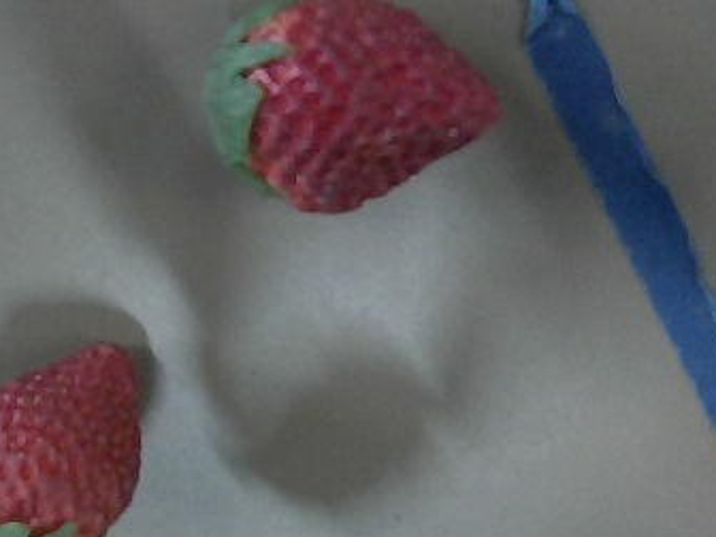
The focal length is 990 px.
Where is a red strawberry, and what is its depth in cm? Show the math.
Pixel: (333, 94)
Edge pixels: (223, 159), (433, 33)
Apparent span = √((433 - 223)² + (159 - 33)²) = 245 px
Real span ≈ 3.3 cm
Distance = focal length · real span / apparent span = 990 · 3.3 / 245 = 13.3 cm
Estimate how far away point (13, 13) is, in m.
0.155
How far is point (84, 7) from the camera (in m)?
0.154
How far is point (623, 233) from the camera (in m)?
0.160
